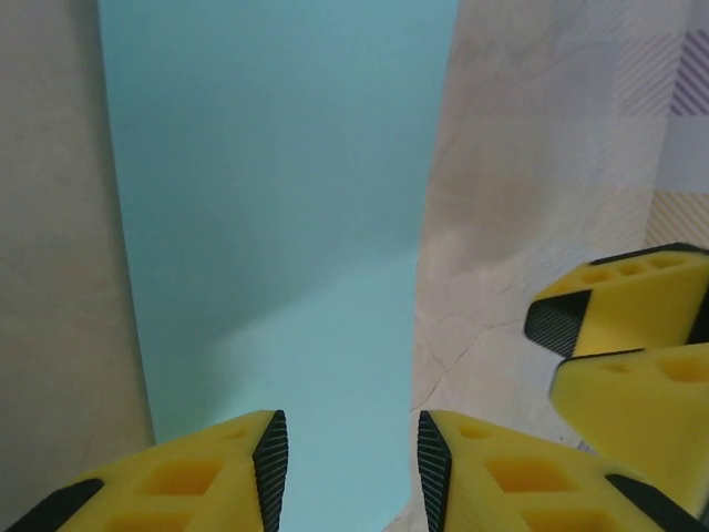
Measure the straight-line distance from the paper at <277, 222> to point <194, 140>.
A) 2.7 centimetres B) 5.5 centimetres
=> A)
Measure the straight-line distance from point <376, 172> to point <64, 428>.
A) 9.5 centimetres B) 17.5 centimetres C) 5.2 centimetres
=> A)
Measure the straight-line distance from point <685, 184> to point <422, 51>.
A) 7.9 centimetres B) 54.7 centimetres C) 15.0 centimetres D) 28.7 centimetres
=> B)
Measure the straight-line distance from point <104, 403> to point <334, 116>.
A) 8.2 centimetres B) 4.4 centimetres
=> A)
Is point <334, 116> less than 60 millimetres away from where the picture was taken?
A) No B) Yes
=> A)
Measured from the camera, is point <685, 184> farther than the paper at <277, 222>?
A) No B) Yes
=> B)
